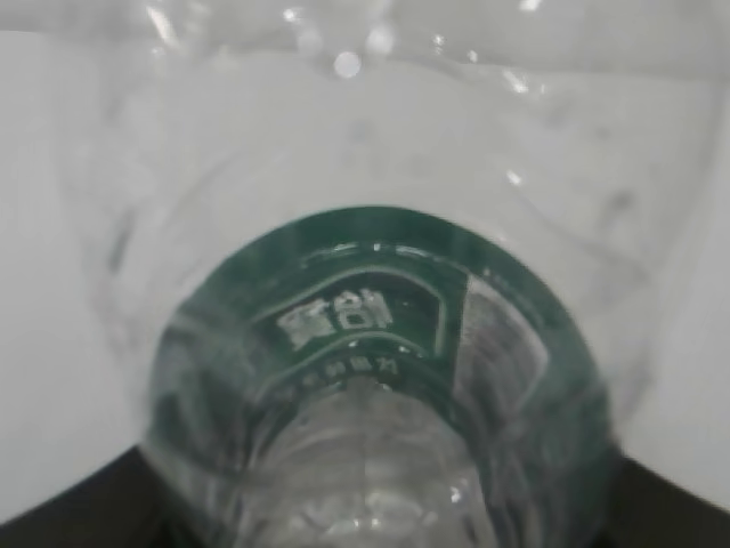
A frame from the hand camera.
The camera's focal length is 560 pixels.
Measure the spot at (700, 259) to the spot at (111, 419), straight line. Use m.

~0.216m

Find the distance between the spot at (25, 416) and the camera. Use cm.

15.7cm, roughly.

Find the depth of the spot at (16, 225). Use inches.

I'd say 8.7in.

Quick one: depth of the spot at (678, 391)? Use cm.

17.2cm from the camera.

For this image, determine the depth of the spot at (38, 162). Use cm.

25.5cm, roughly.

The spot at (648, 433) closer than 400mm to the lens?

yes

